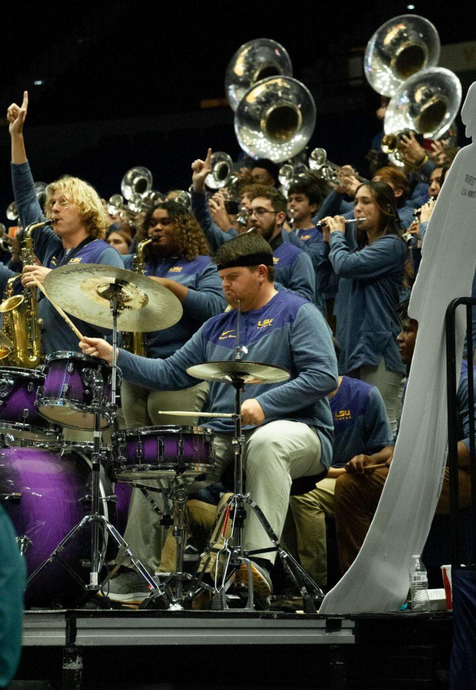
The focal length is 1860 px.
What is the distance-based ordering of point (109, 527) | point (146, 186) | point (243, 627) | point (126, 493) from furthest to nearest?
point (146, 186) → point (126, 493) → point (109, 527) → point (243, 627)

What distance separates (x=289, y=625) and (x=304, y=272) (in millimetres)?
5354

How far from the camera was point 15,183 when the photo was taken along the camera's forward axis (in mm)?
9891

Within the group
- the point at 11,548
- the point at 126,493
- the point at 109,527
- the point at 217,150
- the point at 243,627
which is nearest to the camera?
the point at 11,548

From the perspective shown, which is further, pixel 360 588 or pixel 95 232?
pixel 95 232

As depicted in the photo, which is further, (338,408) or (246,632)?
(338,408)

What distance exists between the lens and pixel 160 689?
5809mm

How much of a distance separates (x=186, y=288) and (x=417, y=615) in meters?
4.31

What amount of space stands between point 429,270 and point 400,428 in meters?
0.52

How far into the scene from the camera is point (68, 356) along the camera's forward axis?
7.01 metres

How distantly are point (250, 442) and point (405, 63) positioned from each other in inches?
366

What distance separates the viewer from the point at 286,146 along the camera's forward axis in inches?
591

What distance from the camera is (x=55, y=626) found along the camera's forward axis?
5145mm

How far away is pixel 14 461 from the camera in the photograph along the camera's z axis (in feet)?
22.8

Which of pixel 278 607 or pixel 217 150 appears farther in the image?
pixel 217 150

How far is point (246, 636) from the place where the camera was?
5.54m

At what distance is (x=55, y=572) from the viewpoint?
688 cm

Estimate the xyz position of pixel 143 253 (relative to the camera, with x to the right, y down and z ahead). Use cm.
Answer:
(-55, -53, 1077)

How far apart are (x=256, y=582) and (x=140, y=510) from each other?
157cm

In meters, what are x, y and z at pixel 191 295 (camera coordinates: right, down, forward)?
(-0.24, -0.26, 9.62)

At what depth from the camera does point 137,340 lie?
1009 centimetres

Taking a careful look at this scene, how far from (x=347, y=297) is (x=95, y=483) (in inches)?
184

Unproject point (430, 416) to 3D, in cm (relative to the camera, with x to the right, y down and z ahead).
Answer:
(60, 22, 583)
